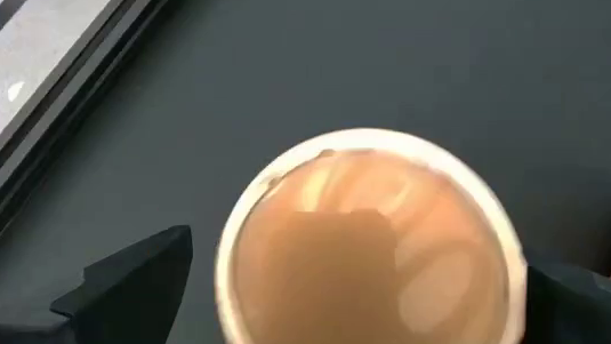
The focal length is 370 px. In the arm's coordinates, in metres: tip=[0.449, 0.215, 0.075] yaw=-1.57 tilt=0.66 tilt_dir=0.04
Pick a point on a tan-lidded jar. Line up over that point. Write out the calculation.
Tan-lidded jar: at (369, 261)
Spot straight below the gripper: (324, 248)
Offset right in the image ≈ 0.008 m
Offset up in the image ≈ -0.007 m
Image right, in the arm's axes = (cos(yaw), sin(yaw)) = (cos(-1.57), sin(-1.57)) = (0.001, -1.000)
Image up, in the arm's axes = (-sin(yaw), cos(yaw)) = (1.000, 0.001)
Move = offset right * image right + offset up * image up = 0.008 * (0.001, -1.000) + (-0.007) * (1.000, 0.001) = (-0.007, -0.008) m
New position = tip + move = (0.449, 0.215) + (-0.007, -0.008) = (0.442, 0.207) m
Distance to move = sqrt((-0.007)^2 + (-0.008)^2) = 0.011 m
Lined up before moving (within 0.02 m)? 0.011 < 0.02, so yes
